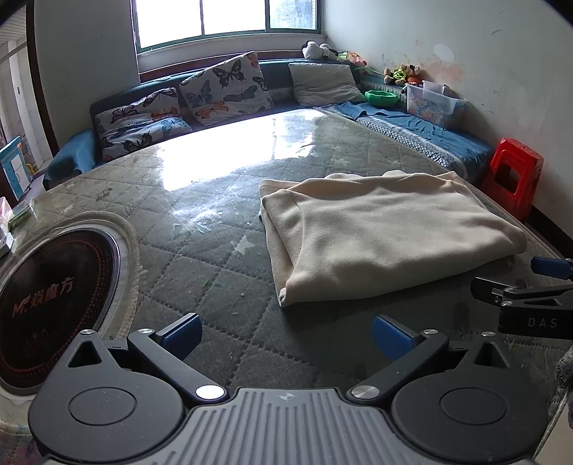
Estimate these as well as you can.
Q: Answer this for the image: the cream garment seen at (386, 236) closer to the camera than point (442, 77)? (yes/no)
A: Yes
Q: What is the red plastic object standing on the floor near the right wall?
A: It is a small red plastic stool.
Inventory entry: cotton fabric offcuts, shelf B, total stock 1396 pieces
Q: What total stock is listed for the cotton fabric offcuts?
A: The listed total stock is 1396 pieces.
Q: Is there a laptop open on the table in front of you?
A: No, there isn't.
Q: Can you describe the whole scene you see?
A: You are over a dark grey speckled table with a piece of cream fabric lying folded on it and a round dark turntable at the left. Black gripper parts with blue tips show along the bottom and right edges. Behind the table are a blue sofa with patterned cushions, a window, a red stool and some toys and containers.
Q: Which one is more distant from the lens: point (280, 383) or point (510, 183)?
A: Point (510, 183)
